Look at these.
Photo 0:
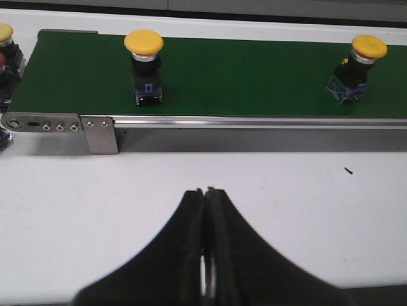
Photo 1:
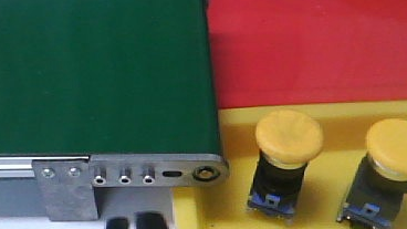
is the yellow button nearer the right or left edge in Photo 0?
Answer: Left
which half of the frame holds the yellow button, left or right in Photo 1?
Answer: Right
